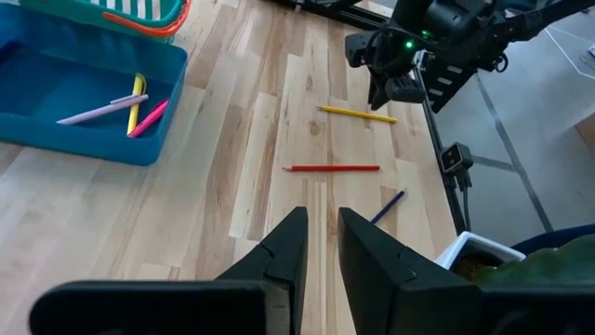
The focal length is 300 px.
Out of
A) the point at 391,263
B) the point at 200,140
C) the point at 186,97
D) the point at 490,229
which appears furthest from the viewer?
the point at 490,229

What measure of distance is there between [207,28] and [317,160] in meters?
0.37

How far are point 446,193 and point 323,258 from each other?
0.28 m

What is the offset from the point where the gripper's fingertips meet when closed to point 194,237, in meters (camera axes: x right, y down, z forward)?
(-0.139, 0.064, 0.260)

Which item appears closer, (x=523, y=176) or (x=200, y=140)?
(x=200, y=140)

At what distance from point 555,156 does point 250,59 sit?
9.823 feet

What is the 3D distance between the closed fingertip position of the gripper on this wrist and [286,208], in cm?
32.5

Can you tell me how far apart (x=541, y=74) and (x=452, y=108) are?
1.90 metres

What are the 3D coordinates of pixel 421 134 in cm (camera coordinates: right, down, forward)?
(25.2, -7.3, 62.1)

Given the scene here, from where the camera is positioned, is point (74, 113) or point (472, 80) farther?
point (472, 80)

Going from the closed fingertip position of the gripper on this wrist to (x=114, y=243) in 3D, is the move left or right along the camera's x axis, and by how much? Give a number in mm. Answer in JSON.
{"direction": "left", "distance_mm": 220}

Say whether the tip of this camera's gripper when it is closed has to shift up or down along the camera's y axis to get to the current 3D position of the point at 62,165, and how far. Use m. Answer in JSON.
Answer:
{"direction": "up", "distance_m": 0.025}

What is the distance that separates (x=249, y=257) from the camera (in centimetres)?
7.0

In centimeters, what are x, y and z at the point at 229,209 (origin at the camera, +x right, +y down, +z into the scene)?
(-9.4, 5.3, 40.4)

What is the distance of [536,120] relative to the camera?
2808 millimetres

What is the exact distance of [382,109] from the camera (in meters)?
0.63

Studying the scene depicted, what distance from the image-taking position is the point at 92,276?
0.32 meters

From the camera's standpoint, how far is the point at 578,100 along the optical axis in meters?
3.34

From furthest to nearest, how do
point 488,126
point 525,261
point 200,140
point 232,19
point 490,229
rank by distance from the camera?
point 488,126 → point 490,229 → point 232,19 → point 200,140 → point 525,261

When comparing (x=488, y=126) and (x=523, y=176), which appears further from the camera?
(x=488, y=126)

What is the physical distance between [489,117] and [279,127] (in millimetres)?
2672

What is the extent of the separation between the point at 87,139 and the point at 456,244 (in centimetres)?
43.2

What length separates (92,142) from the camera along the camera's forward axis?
0.36 meters

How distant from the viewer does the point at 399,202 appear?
0.50 meters

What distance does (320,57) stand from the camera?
26.47 inches

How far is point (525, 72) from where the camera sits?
3.37 meters

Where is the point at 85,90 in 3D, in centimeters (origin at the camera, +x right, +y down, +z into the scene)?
(-31.4, -11.6, 43.8)
